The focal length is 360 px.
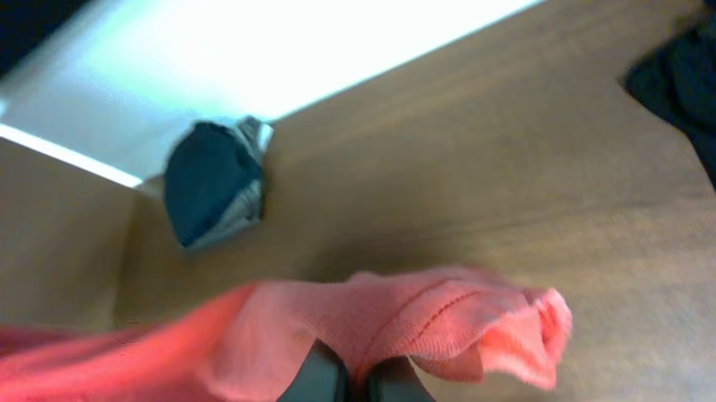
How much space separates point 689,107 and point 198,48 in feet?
2.622

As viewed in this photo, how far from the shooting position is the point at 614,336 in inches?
17.06

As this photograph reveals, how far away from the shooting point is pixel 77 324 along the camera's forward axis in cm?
89.7

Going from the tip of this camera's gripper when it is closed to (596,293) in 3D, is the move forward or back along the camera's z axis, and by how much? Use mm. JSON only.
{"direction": "forward", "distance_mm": 363}

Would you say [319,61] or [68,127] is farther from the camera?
[68,127]

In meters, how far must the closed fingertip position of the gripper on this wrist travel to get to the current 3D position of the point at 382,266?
0.532

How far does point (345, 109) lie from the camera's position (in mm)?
797

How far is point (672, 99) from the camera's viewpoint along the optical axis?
0.483 metres

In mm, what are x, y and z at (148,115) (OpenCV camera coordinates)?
(-496, -203, 866)

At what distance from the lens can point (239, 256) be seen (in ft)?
2.604

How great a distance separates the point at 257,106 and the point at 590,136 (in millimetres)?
679

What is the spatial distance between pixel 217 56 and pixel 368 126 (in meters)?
0.335

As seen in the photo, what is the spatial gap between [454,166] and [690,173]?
0.304 m

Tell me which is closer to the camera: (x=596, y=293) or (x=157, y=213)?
(x=596, y=293)

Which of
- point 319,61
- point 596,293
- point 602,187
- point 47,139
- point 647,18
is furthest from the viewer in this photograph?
point 47,139

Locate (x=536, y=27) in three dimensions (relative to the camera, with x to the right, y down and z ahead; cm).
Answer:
(32.2, -30.7, 63.9)

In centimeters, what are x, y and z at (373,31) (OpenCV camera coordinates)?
(3.5, -32.6, 70.0)

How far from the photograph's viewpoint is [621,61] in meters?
0.545

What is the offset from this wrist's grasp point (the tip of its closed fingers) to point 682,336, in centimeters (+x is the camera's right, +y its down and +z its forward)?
(36.9, 11.9, 31.0)

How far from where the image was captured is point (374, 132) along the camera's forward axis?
73.5 cm

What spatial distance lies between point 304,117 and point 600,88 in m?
0.579

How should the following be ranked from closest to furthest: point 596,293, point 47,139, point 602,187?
point 596,293
point 602,187
point 47,139

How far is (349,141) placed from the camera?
759 mm

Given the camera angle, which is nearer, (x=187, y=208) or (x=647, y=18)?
(x=647, y=18)

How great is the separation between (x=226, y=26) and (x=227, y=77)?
13.0cm

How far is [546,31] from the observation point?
0.626m

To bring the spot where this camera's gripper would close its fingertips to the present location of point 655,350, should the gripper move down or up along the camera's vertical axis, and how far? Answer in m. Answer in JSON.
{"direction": "down", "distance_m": 0.138}
